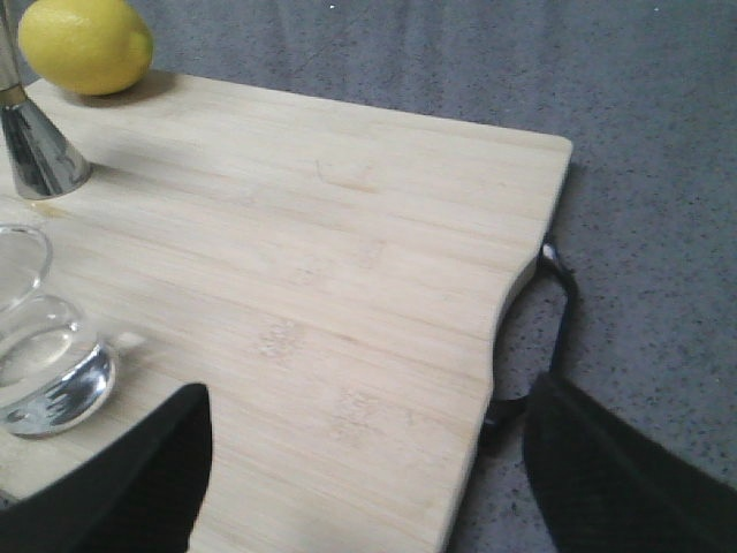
Does the jigger seen at (50, 167) appear on the left or right relative to the tool tip?
A. left
B. right
A
What distance lies between the lemon seen at (90, 46) and the tips of the gripper?
A. 33 cm
B. 67 cm
C. 17 cm
A
What is the depth gap between the gripper fingertips and the jigger seen at (50, 167), along the approach direction only?
A. 21 cm
B. 38 cm
A
